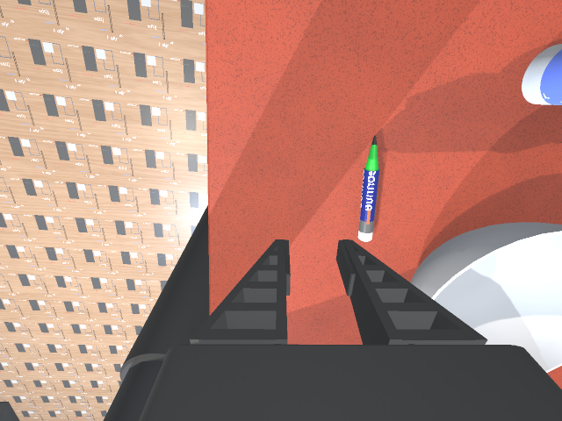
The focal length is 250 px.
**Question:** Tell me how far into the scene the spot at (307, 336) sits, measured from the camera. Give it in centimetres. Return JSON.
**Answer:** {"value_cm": 31.0}

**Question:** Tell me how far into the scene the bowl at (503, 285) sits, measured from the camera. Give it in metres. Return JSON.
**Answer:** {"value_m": 0.280}

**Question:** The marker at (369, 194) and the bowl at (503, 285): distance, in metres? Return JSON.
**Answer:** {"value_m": 0.209}

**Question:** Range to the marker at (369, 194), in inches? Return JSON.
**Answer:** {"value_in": 8.6}

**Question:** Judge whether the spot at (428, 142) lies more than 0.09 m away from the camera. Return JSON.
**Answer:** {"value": true}

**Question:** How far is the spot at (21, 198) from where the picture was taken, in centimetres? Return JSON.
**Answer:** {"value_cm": 115.5}

